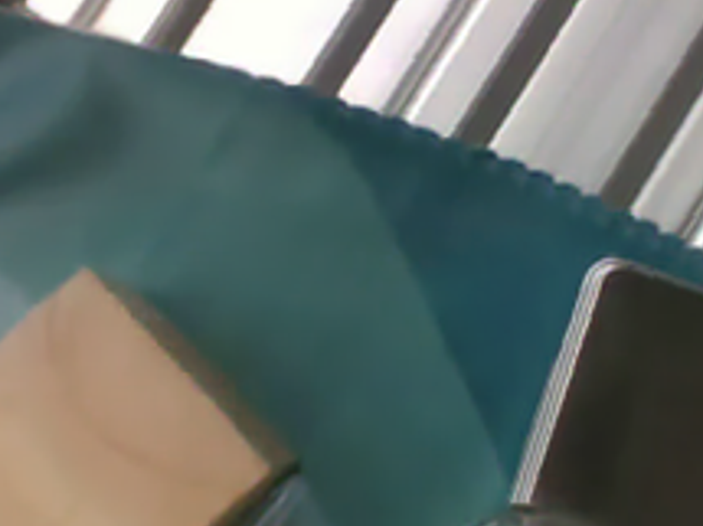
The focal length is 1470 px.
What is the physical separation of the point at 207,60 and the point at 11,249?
0.068 metres

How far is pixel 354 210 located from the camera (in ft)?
1.218

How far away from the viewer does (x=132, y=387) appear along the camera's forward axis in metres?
0.313

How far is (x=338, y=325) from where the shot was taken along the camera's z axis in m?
0.370

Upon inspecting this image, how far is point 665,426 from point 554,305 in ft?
0.134

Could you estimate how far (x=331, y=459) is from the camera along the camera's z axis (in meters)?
0.367

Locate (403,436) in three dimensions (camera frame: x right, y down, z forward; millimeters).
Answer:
(13, 43, 366)

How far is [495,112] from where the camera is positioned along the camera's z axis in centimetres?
37.7

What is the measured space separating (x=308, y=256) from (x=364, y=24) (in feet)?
0.204

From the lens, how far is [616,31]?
37.8 centimetres

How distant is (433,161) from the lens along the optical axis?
370 mm

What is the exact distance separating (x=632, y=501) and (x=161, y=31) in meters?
0.168

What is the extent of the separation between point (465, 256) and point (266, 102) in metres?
0.063

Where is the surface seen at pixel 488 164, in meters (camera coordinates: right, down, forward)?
(0.034, -0.025, 0.368)

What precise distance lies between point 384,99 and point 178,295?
0.237 ft

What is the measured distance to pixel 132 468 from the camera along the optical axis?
1.019ft

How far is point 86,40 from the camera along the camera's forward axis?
0.367 metres

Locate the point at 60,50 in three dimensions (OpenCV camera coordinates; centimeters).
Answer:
(-7.1, -5.2, 36.9)
